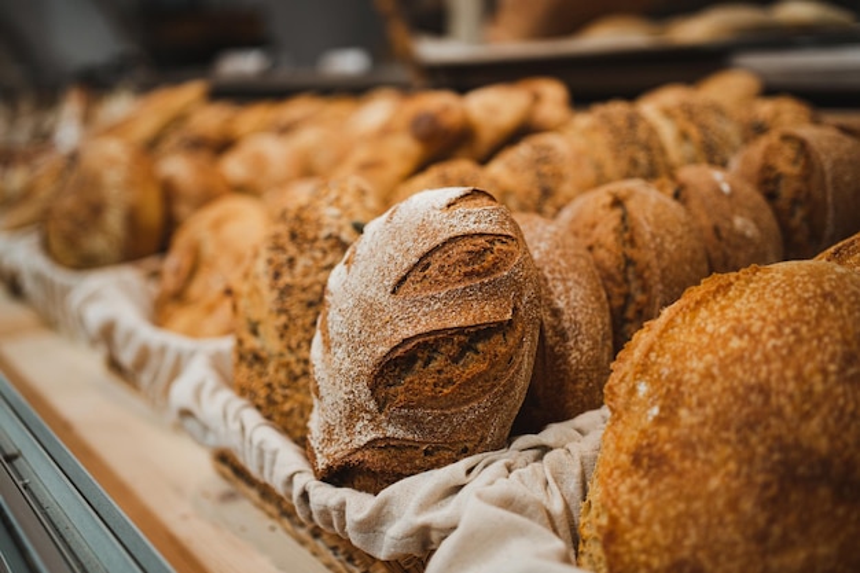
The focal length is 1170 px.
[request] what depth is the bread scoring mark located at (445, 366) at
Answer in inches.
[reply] 30.0 inches.
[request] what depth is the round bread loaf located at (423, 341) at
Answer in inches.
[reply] 30.0 inches.
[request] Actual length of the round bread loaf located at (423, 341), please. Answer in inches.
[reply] 8.3 inches.
